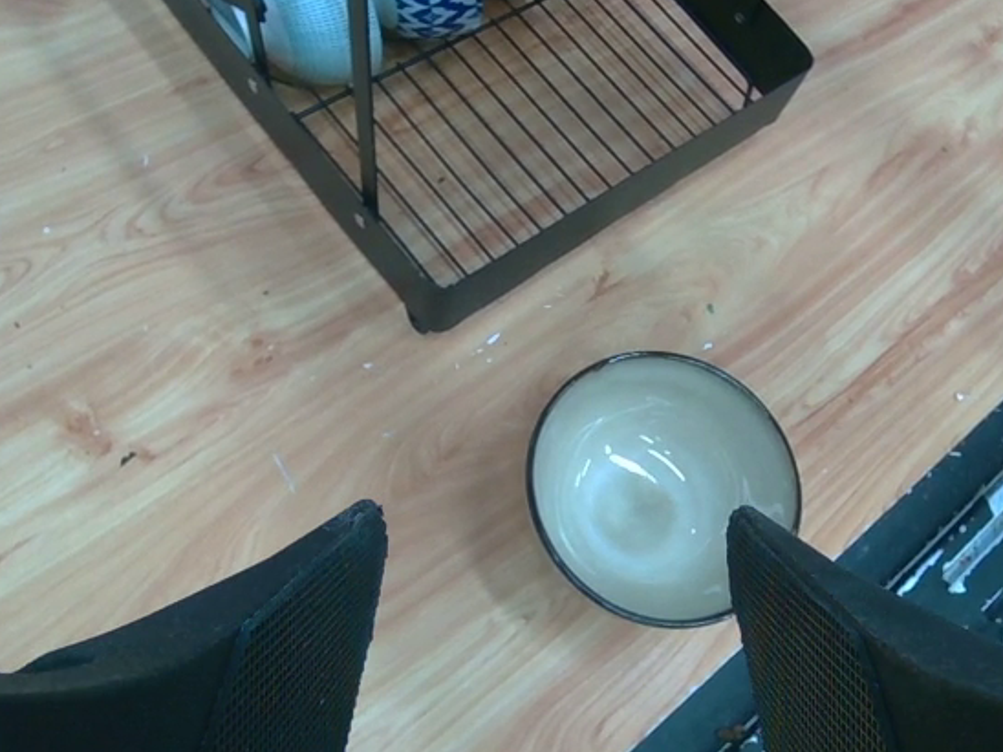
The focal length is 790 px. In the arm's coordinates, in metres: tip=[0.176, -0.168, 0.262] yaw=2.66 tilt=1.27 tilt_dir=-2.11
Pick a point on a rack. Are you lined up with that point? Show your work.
Rack: pixel (535, 119)
Where the gripper would land if it went straight down: (468, 651)
Error right in the image ≈ 0.022 m
Error up in the image ≈ 0.323 m
Image right, in the arm's axes = (cos(yaw), sin(yaw)) = (cos(2.66), sin(2.66)) = (-0.886, 0.463)
Image up, in the arm's axes = (-sin(yaw), cos(yaw)) = (-0.463, -0.886)
Move = error right × image right + error up × image up = 0.022 × (-0.886, 0.463) + 0.323 × (-0.463, -0.886) = (-0.169, -0.276) m
Goal = tip + move = (0.176, -0.168) + (-0.169, -0.276) = (0.007, -0.444) m
Length of the move = √((-0.169)² + (-0.276)²) = 0.324 m
Lined up (within 0.02 m)? 0.324 ≥ 0.02, so no
